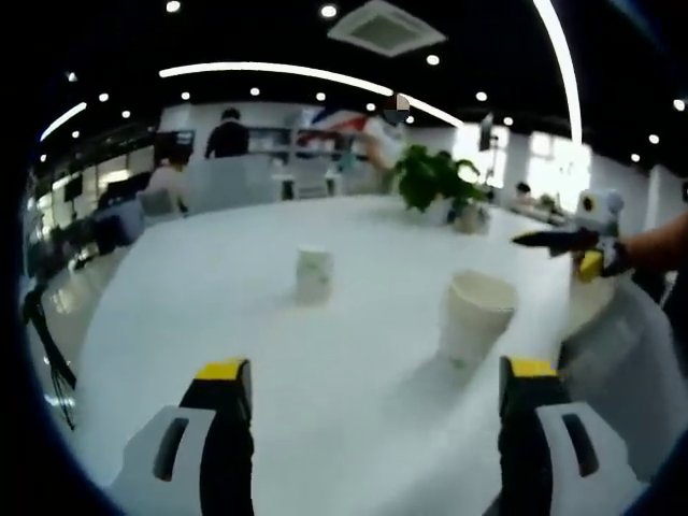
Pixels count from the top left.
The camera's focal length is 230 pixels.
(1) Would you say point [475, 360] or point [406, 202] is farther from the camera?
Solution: point [406, 202]
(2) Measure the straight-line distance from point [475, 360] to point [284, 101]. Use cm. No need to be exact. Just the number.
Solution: 576
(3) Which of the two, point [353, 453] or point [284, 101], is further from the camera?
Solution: point [284, 101]
